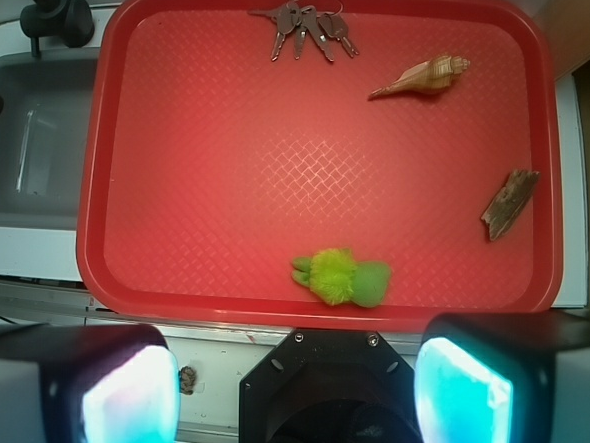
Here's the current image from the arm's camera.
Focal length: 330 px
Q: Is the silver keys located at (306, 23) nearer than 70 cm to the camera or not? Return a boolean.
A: True
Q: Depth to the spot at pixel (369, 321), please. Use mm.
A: 263 mm.
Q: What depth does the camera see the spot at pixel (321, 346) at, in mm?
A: 265 mm.
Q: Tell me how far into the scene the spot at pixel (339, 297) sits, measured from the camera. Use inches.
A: 10.4 in.
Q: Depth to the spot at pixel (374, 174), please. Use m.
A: 0.293 m.
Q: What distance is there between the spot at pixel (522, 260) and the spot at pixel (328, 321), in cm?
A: 17.9 cm.
